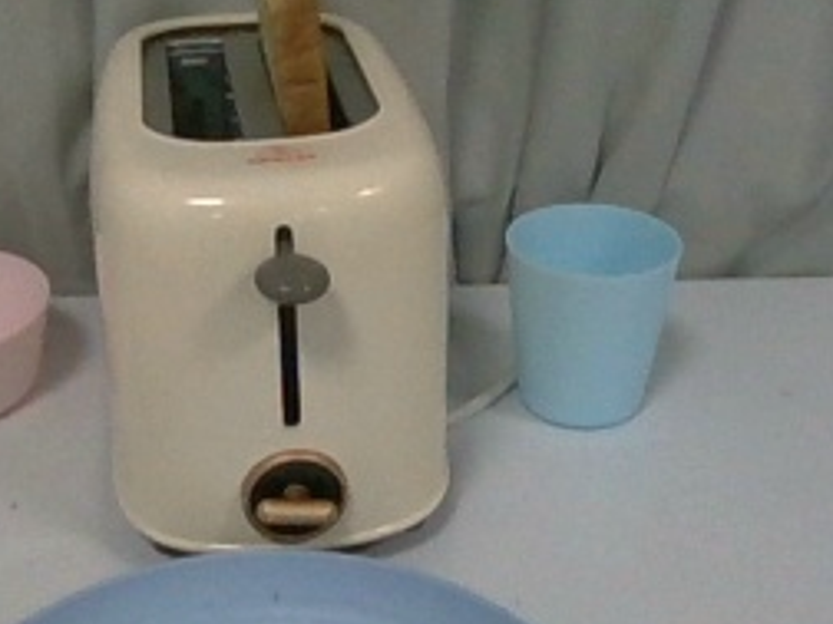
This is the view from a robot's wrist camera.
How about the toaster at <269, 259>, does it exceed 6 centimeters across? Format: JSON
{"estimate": true}
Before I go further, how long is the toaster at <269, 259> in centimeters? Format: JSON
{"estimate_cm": 19.4}
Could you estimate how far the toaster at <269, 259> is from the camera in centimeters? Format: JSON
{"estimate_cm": 45.1}
